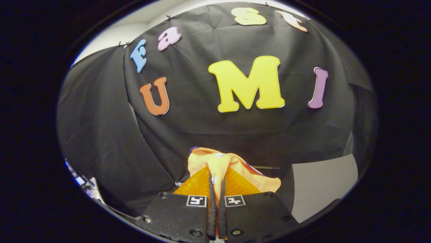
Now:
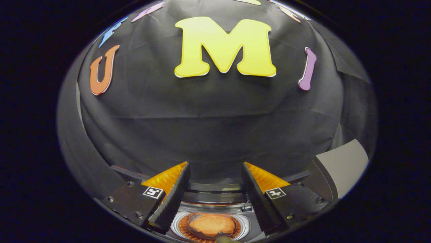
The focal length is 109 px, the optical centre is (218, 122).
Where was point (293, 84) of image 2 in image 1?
[303, 106]
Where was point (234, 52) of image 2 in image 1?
[253, 93]
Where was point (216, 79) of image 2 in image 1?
[243, 111]
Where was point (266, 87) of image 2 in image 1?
[279, 112]
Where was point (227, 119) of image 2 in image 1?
[253, 135]
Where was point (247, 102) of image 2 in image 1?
[265, 124]
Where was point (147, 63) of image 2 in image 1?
[196, 100]
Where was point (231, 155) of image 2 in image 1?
[257, 157]
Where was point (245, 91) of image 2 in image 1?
[264, 117]
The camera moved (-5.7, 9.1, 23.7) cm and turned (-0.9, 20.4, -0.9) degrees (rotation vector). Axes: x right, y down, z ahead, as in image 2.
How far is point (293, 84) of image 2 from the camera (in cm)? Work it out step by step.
Match in image 1: (303, 106)
Lens distortion: too large to triangulate
Estimated depth ~ 35.9 cm
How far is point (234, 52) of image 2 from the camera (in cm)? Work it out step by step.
Match in image 1: (253, 93)
Lens distortion: too large to triangulate
Estimated depth ~ 28.3 cm
